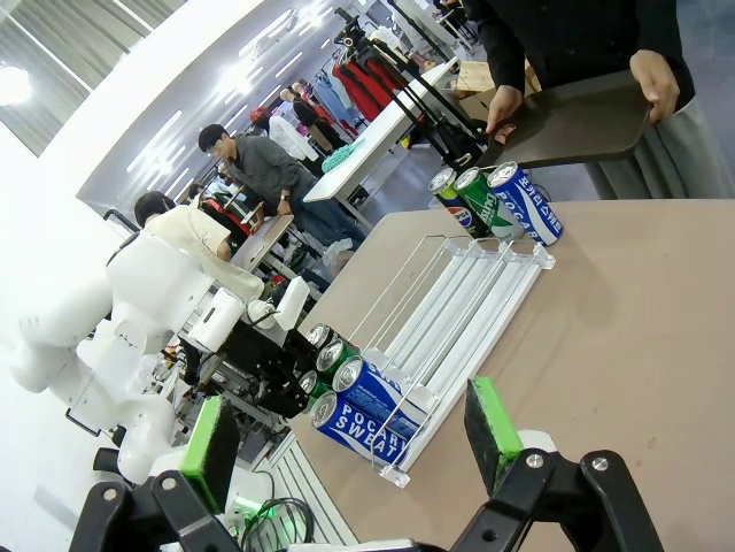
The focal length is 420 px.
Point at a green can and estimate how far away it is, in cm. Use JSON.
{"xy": [473, 186], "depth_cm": 61.2}
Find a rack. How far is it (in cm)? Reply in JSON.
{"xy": [445, 322], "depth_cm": 65.0}
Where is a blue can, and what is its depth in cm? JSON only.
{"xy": [358, 382], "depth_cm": 47.7}
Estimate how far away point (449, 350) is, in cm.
60.4
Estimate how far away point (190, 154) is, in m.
4.167
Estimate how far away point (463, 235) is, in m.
0.794
